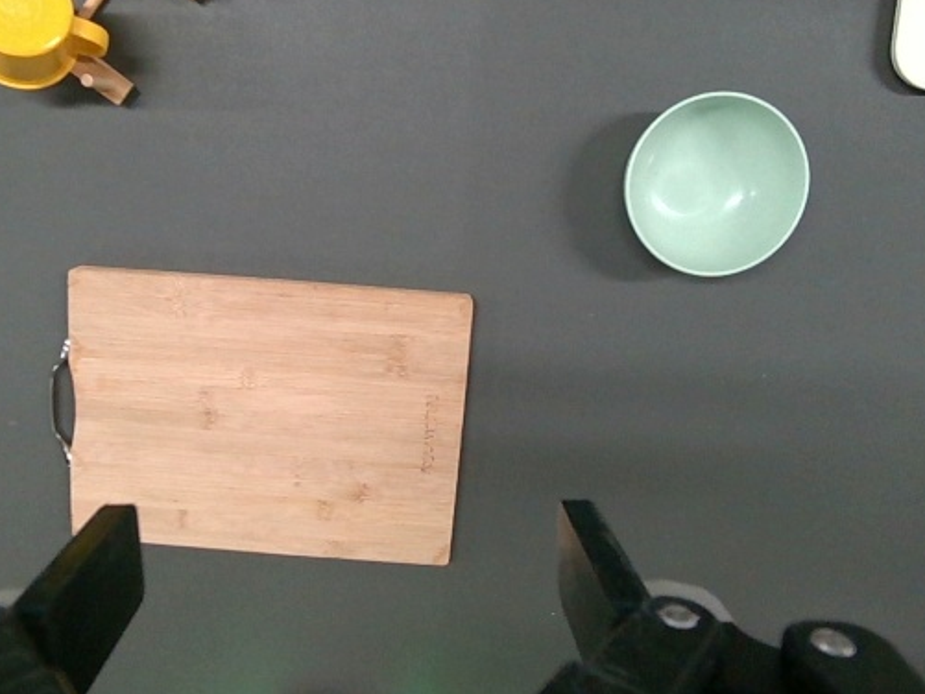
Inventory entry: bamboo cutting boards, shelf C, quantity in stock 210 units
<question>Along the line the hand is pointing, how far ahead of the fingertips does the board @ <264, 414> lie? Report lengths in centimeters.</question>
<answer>42.7</answer>
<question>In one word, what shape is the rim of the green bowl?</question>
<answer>Round</answer>
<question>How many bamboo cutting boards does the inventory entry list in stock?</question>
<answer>The entry lists 210 units in stock.</answer>
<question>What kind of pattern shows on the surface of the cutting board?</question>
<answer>Light wood grain</answer>
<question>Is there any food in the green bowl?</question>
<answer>No, the green bowl is empty.</answer>
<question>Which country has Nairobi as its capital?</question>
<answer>Kenya</answer>
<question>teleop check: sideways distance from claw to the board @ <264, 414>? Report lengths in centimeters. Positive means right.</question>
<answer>-10.1</answer>
